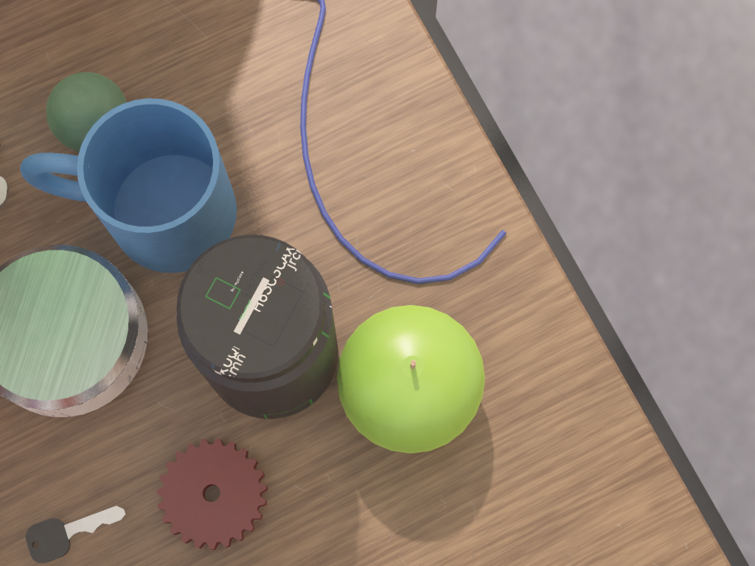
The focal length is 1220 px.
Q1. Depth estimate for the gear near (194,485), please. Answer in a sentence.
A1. I'd say 61.4 centimeters.

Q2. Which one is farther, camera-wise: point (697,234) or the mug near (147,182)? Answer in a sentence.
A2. Point (697,234) is further away.

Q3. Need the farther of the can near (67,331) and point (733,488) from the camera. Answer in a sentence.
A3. That would be point (733,488).

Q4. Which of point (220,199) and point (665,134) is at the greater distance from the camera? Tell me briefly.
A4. Looks like point (665,134).

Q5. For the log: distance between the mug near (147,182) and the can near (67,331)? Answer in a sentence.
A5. I get 9.9 centimeters.

